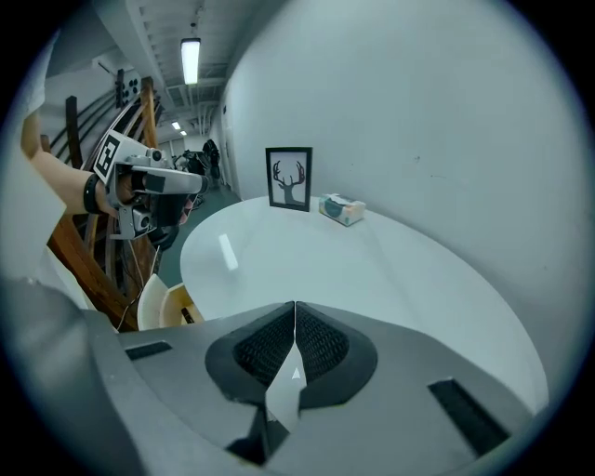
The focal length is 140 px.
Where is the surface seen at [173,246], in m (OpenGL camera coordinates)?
(-1.568, -0.143, -1.454)

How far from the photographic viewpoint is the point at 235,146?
193.6 centimetres

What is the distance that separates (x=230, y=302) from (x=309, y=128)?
2.668 ft

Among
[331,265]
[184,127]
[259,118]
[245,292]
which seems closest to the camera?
[245,292]

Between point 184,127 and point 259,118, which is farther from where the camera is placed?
point 184,127

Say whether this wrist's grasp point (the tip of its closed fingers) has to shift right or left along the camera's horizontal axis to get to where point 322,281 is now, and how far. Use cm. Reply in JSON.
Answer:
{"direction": "right", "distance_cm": 5.4}

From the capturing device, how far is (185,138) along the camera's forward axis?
329.4 cm

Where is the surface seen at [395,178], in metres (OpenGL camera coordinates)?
(0.333, 0.194, -0.395)

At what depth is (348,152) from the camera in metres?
0.511

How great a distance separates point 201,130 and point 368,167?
5.696m

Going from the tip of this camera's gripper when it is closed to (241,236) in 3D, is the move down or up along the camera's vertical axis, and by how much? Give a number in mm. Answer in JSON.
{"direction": "up", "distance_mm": 50}

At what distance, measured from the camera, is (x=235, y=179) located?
2530mm

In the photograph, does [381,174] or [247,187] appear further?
[247,187]

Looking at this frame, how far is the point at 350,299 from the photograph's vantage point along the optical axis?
0.215 metres

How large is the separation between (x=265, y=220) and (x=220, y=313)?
29.4 centimetres

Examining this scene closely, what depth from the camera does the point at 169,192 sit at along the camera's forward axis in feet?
0.425

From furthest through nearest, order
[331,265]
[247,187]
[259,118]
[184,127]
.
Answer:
[184,127]
[247,187]
[259,118]
[331,265]

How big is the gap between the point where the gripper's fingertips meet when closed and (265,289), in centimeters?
14.1

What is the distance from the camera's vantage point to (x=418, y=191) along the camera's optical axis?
13.63 inches

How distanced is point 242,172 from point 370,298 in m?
2.261

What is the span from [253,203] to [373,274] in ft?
1.598

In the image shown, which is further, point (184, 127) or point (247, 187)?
point (184, 127)

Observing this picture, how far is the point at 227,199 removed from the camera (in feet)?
9.114

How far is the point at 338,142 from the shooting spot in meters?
0.527

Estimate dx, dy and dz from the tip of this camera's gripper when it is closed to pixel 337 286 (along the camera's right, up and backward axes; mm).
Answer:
(81, -38, -130)

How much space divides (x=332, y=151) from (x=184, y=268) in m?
0.690

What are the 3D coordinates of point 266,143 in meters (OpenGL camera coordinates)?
(-0.257, 0.791, -1.068)
